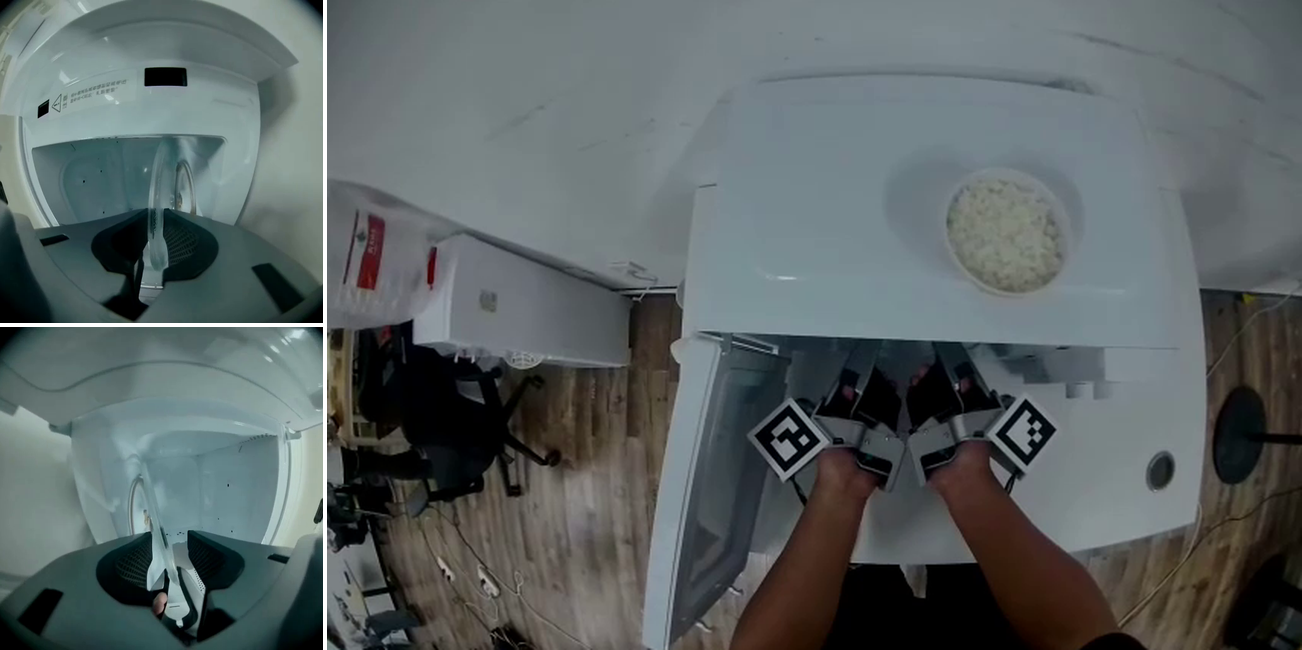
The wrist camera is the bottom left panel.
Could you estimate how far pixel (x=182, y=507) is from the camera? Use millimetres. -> 320 mm, roughly.
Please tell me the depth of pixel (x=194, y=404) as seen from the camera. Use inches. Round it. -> 2 in, roughly.
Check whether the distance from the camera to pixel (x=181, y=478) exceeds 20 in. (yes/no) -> no
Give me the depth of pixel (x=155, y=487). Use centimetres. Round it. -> 31 cm or so.
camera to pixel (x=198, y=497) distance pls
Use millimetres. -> 311 mm.
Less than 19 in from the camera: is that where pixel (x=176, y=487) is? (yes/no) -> yes
